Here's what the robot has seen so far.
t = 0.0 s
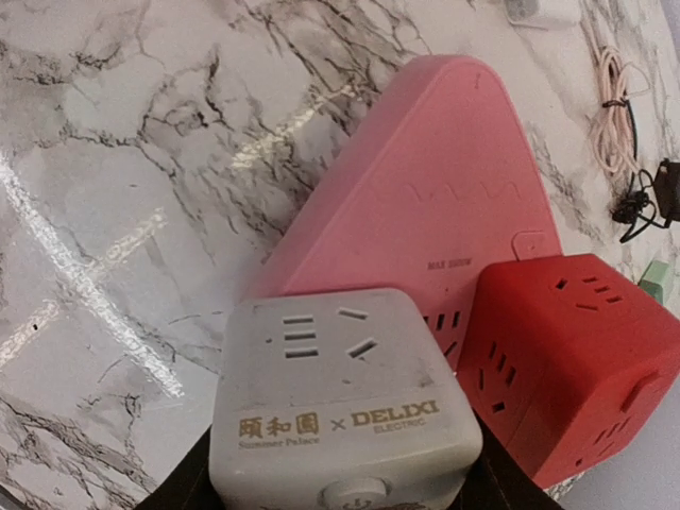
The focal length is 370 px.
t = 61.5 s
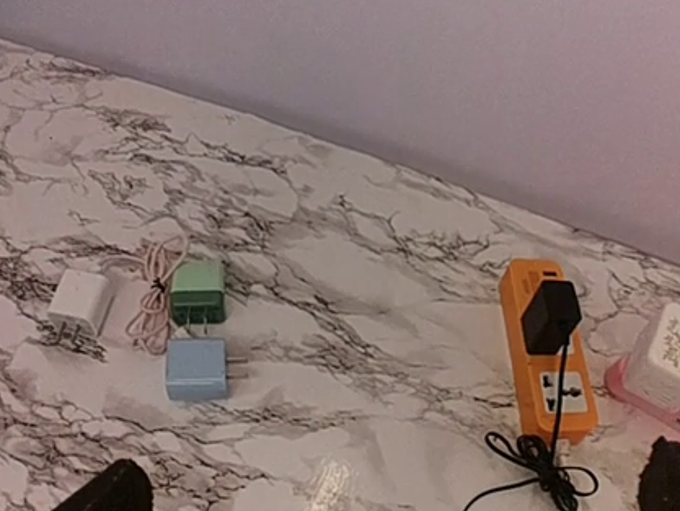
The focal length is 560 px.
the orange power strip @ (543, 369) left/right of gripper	right
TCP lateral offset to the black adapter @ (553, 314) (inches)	right 4.6
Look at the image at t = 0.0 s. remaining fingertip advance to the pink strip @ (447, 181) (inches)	1.5
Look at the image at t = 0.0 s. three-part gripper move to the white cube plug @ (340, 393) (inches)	right 0.0, up 1.2, back 0.4
